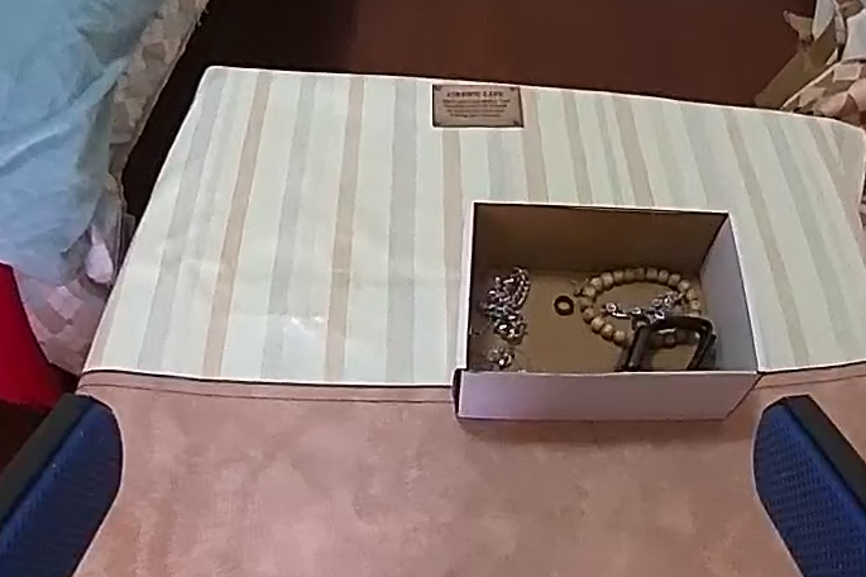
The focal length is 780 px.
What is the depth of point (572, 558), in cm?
41.2
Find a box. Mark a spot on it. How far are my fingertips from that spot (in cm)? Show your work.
Where the fingertips would meet: at (429, 377), depth ~ 13.1 cm
Box: at (564, 380), depth ~ 42.1 cm
Forward = object depth - fingertip depth = 42.1 - 13.1 = 29.0 cm
Right of the fingertips ~ 7.5 cm
Down from the fingertips ~ 8.0 cm
Straight-line distance = sqrt(forward**2 + right**2 + down**2) = sqrt(29.0**2 + 7.5**2 + 8.0**2) = 31.0 cm
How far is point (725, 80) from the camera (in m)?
1.352
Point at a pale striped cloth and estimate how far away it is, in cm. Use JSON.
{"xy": [297, 249], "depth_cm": 55.8}
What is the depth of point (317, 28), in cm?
142.8
